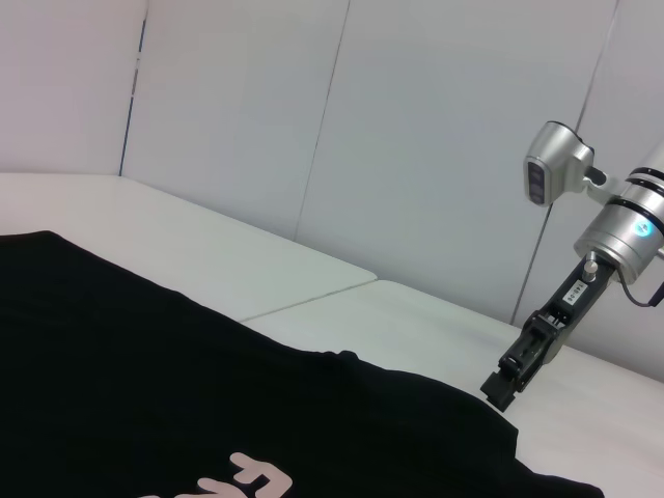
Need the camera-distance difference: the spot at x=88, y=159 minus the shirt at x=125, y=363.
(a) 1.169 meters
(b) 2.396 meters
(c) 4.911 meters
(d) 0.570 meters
d
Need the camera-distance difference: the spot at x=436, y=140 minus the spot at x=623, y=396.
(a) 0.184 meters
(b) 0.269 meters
a
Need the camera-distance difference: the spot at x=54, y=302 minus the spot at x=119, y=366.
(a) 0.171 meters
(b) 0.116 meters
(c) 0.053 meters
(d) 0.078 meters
d
